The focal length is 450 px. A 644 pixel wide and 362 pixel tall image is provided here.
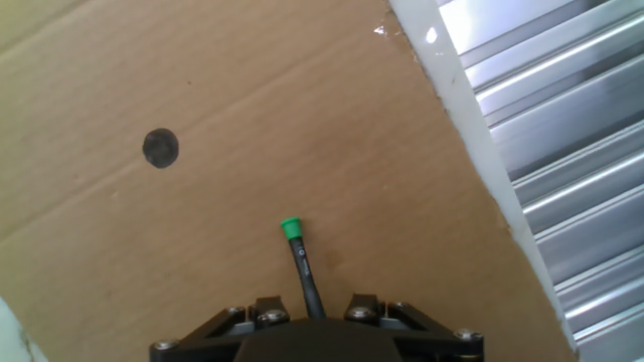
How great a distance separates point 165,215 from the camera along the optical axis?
270 mm

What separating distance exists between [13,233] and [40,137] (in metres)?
0.06

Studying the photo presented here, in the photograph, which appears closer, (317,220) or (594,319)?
(317,220)

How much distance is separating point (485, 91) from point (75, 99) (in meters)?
0.24

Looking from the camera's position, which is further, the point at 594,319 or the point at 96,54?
the point at 594,319

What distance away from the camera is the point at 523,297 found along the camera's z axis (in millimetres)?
291

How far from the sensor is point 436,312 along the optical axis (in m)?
0.29

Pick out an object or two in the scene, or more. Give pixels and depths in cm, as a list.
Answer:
- thin black green-tipped stick (300, 259): 24.7 cm

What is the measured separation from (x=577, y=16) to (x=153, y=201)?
10.85 inches

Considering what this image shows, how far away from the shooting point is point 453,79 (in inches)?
10.72

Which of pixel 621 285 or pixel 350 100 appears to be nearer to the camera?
pixel 350 100

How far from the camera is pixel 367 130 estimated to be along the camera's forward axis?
0.27m

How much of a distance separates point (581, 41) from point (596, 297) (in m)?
0.17

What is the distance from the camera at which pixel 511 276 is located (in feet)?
0.94

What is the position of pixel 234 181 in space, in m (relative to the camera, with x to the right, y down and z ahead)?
(-0.053, 0.003, 0.269)

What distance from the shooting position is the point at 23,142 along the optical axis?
0.26 meters

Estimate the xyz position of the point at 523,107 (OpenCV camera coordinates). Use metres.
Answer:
(0.122, -0.043, 0.280)

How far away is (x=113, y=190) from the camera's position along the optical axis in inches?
10.49
